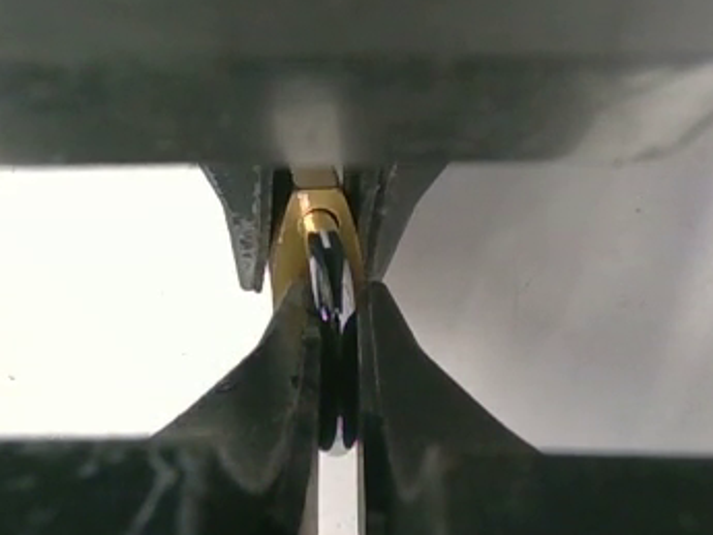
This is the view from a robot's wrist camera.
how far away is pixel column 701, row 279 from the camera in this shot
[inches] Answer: The depth of pixel column 701, row 279 is 7.2 inches.
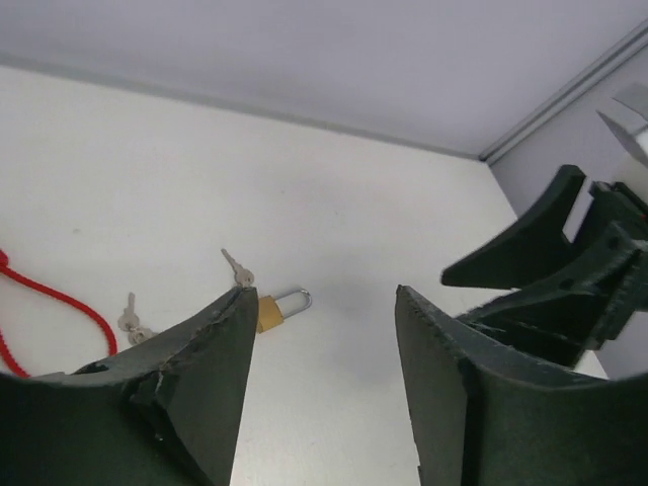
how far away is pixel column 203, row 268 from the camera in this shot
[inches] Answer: The depth of pixel column 203, row 268 is 14.5 inches.
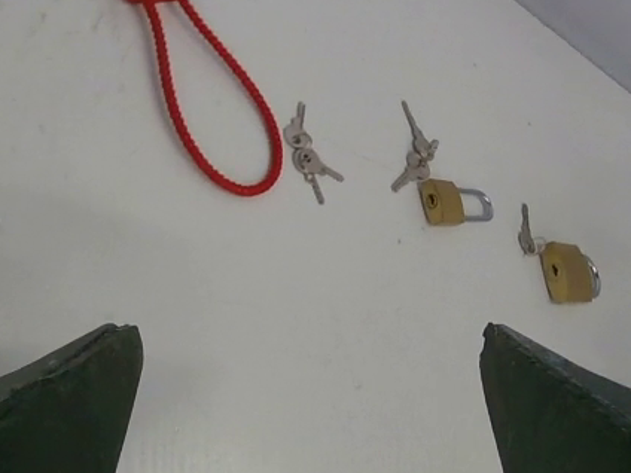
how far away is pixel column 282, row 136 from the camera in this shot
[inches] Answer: The depth of pixel column 282, row 136 is 12.7 inches.
